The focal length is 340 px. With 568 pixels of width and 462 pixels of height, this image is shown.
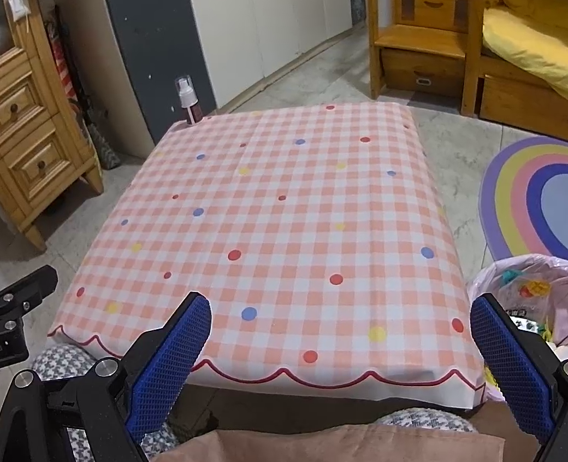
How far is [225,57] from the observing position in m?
1.430

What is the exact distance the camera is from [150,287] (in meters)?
0.359

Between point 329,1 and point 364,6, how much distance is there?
2.012 ft

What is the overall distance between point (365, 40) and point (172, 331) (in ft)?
8.455

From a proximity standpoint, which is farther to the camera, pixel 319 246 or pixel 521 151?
pixel 521 151

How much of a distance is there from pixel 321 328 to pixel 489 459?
0.583ft

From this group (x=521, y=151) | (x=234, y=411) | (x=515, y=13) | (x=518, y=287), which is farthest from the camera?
(x=515, y=13)

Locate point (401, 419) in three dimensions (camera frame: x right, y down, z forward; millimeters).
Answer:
(80, 142, 211)

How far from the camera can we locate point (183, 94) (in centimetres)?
58.2

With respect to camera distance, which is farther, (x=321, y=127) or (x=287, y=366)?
(x=321, y=127)

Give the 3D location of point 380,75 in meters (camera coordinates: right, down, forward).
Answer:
(0.437, -0.730, 1.418)

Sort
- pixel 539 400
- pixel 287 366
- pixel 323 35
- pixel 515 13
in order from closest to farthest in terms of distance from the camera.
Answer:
pixel 539 400
pixel 287 366
pixel 515 13
pixel 323 35

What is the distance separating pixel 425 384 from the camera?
23.8 cm

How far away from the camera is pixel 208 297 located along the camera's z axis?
1.100 ft

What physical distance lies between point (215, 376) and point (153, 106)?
1.218 meters

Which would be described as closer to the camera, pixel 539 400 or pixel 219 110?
pixel 539 400

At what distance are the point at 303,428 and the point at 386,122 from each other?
596 mm

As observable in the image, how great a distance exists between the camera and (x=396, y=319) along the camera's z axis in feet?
0.911

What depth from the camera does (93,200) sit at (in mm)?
1325

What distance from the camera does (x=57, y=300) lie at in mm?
961

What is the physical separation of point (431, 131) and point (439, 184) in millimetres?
332

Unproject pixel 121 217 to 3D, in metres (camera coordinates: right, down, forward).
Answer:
(-0.245, -0.015, 0.463)

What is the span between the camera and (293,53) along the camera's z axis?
1840 millimetres
